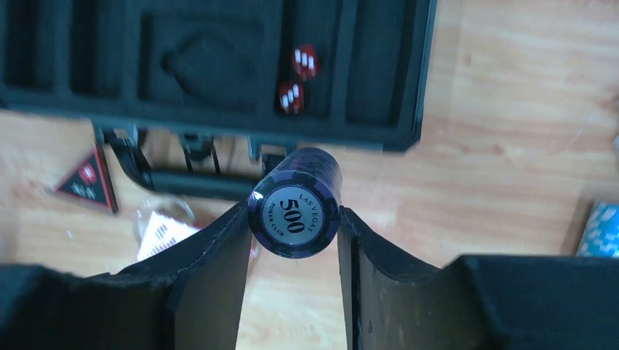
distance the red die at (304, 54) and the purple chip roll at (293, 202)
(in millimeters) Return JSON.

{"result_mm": 141}

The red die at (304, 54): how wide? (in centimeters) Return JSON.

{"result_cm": 1.9}

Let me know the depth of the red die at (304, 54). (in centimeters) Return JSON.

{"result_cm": 22.8}

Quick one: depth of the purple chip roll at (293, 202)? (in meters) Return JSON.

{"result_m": 0.127}

